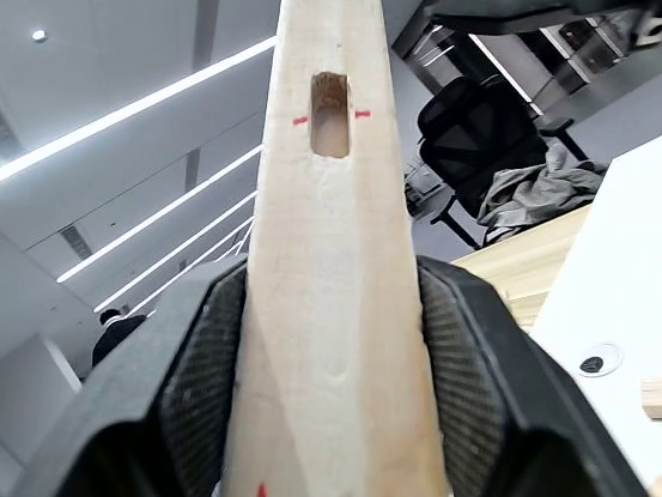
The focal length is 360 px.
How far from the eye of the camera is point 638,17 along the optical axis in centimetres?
13.2

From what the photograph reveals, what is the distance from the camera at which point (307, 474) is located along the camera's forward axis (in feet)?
0.20

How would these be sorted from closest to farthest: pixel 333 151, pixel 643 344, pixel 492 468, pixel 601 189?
pixel 492 468 → pixel 333 151 → pixel 643 344 → pixel 601 189

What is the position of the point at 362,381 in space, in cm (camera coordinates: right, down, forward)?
(0.6, 2.5, 6.9)

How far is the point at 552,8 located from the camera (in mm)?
149

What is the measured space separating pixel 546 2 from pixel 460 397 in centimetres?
16.8

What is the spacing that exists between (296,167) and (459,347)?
2.27 inches

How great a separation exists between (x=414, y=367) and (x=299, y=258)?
33 millimetres

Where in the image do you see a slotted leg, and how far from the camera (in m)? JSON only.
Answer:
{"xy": [325, 270], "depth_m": 0.080}

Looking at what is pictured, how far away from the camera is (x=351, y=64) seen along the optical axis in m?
0.11

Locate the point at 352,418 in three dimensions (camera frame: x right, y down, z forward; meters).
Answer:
(0.004, 0.031, 0.066)

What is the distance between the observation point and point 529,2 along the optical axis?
15.3 centimetres

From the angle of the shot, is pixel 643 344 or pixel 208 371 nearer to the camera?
pixel 208 371

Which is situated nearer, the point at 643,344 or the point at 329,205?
the point at 329,205

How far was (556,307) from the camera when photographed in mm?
594

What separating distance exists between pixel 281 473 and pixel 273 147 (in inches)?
2.90

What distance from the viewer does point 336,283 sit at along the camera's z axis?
0.08m

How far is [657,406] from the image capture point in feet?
1.10
